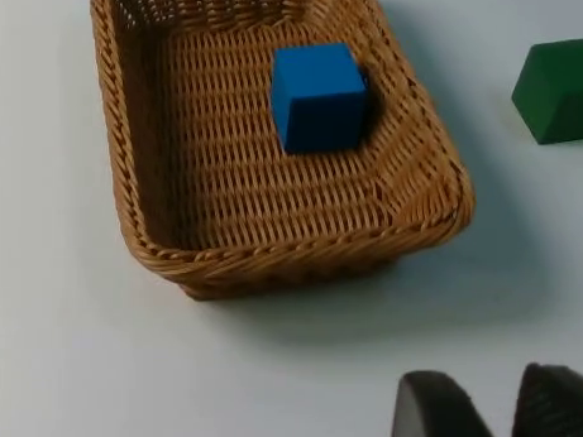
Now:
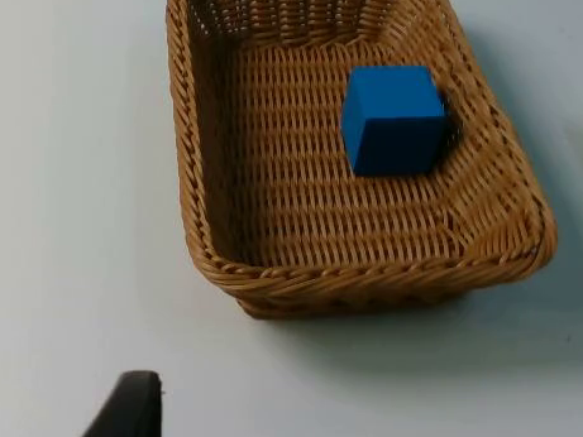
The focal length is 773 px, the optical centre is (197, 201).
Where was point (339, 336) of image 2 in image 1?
[279, 311]
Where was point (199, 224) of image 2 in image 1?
[132, 213]
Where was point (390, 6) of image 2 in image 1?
out of view
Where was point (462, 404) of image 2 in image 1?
[397, 366]
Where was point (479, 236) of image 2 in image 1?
[405, 204]
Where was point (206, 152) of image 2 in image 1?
[138, 141]
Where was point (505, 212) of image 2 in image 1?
[426, 180]
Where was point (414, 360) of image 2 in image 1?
[350, 328]
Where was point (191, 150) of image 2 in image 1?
[122, 142]
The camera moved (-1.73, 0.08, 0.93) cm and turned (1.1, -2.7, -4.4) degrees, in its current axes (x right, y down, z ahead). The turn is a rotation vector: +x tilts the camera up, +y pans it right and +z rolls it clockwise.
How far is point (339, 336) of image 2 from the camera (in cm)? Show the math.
Match in image 1: (279, 311)
Lens distortion: small
Corrected for the turn = (279, 311) rotated by (-1.1, 2.7, 4.4) degrees = (307, 334)
Parallax in x = 307 − 339 = -32 px
Pixels from centre = 307 − 197 = 110 px
Depth = (focal length × move right − pixels from centre × move ahead) ÷ parallax = (773 × (-1.73) − 110 × 0.93) ÷ (-32) = (-1337.29 − 102.3) ÷ (-32) = -1439.59 ÷ (-32) = 45.0 cm
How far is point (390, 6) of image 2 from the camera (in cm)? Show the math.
Match in image 1: out of view, so can't triangulate
Estimated depth ≈ 59.7 cm
